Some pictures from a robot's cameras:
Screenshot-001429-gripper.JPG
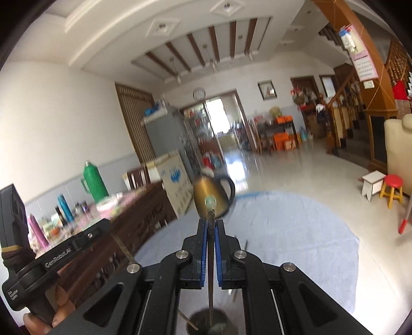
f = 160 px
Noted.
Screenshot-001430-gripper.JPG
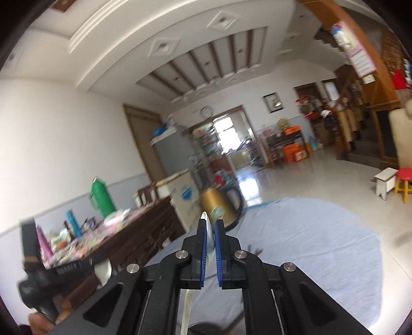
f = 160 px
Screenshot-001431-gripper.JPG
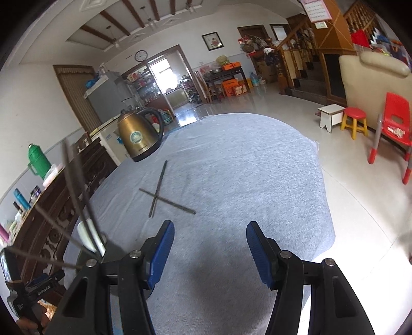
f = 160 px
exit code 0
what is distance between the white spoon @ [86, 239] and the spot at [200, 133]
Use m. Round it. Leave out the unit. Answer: 0.5
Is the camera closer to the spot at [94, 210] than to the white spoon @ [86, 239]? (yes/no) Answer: No
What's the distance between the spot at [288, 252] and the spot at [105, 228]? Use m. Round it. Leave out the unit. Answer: 0.4
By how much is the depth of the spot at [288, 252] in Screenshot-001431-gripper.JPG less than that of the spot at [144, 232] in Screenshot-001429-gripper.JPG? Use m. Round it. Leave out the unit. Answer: 0.7
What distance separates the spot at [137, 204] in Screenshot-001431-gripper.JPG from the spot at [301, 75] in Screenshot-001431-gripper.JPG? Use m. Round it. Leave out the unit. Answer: 3.4
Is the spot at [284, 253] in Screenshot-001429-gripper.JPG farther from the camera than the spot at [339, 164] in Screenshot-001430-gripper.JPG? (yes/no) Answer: No
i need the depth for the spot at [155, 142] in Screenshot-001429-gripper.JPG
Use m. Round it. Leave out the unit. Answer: 3.0
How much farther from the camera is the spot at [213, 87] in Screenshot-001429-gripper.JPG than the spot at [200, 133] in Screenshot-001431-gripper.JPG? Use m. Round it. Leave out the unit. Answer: 3.5
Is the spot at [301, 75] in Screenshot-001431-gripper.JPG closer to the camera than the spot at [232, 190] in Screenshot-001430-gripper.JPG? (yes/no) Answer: No
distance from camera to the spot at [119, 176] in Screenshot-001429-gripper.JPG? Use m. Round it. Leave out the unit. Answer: 2.0
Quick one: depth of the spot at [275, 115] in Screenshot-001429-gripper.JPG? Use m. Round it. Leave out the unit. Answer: 3.9
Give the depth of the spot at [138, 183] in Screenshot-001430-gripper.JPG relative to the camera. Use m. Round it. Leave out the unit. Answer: 2.3
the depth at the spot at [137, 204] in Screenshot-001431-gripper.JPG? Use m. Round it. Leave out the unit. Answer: 0.4
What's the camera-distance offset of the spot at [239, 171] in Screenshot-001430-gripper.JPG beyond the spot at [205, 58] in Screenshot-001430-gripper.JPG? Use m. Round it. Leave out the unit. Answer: 2.5
